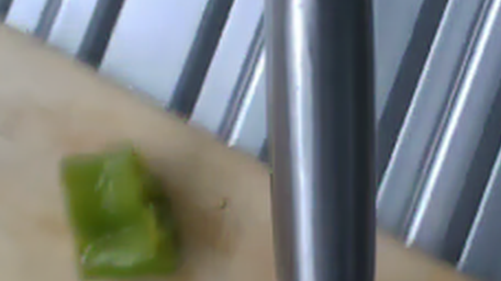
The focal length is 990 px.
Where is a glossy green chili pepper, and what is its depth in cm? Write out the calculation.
Pixel: (115, 198)
Edge pixels: (107, 151), (132, 276)
Apparent size = √((132 − 107)² + (276 − 151)²) = 127 px
Real size ≈ 4.4 cm
Distance from the camera = focal length × real size ÷ apparent size = 990 × 4.4 ÷ 127 = 34.3 cm
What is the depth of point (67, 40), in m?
0.38
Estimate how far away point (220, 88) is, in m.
0.39
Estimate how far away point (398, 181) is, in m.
0.39
